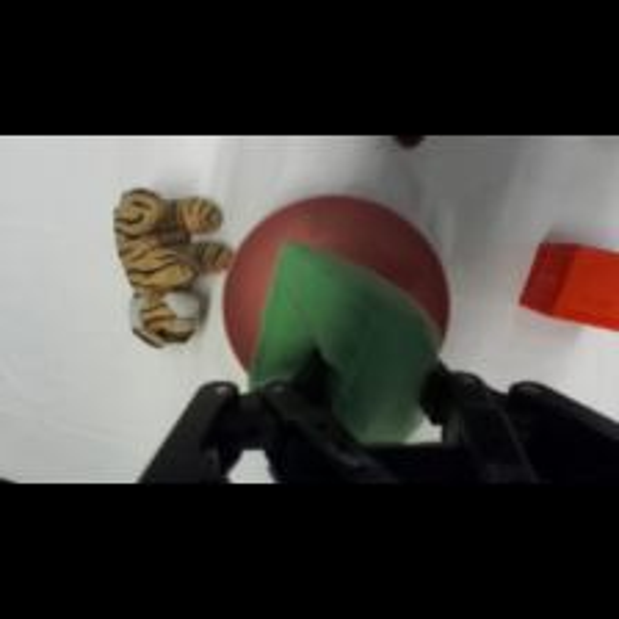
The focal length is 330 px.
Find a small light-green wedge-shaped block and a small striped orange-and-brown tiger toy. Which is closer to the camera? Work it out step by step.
Small light-green wedge-shaped block: at (346, 346), depth ≈ 12.9 cm
Small striped orange-and-brown tiger toy: at (167, 263), depth ≈ 26.7 cm
Depths: 12.9 < 26.7
Closer to the camera: small light-green wedge-shaped block
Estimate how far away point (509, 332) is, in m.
0.311
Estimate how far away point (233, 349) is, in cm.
27.5
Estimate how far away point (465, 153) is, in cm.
28.3
